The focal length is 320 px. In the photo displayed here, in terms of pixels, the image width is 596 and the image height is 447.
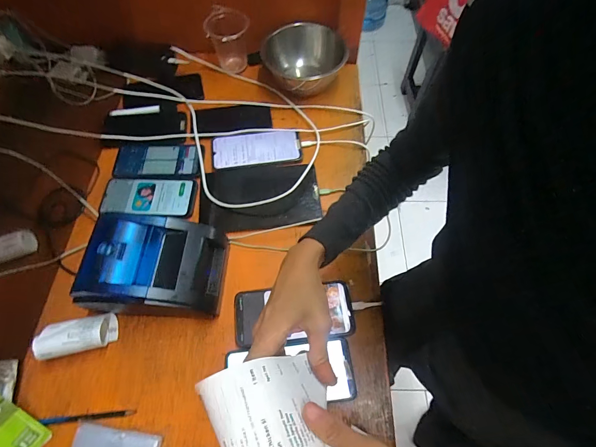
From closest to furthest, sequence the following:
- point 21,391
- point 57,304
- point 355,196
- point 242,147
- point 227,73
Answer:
point 355,196 → point 21,391 → point 57,304 → point 242,147 → point 227,73

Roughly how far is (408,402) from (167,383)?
103.1cm

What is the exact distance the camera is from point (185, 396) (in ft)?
1.41

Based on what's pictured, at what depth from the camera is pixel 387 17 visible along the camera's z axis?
210.1 cm

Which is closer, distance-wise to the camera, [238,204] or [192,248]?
[192,248]

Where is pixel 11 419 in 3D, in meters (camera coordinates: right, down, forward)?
(-0.350, 0.239, 0.389)

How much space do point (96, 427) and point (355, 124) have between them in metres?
0.64

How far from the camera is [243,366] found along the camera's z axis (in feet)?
0.84

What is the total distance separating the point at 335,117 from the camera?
26.01 inches

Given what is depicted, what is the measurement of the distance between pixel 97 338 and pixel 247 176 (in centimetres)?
33.8

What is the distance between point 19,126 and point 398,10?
91.44 inches

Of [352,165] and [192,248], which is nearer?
[192,248]

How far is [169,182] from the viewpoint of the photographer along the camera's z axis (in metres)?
0.58

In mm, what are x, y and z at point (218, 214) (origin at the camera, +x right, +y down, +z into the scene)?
(-139, -15, 560)

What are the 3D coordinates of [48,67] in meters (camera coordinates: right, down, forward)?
(-0.581, -0.363, 0.743)

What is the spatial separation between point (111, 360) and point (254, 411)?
1.045 ft

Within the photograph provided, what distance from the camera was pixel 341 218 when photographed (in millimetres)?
354

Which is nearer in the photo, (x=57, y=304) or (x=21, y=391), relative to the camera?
(x=21, y=391)

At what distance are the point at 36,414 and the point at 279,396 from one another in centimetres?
38.3

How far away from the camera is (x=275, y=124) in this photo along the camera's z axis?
0.67m

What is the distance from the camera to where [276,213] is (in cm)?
57.1

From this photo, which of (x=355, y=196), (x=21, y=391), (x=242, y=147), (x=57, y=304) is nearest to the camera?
(x=355, y=196)

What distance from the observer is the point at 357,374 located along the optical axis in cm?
44.0
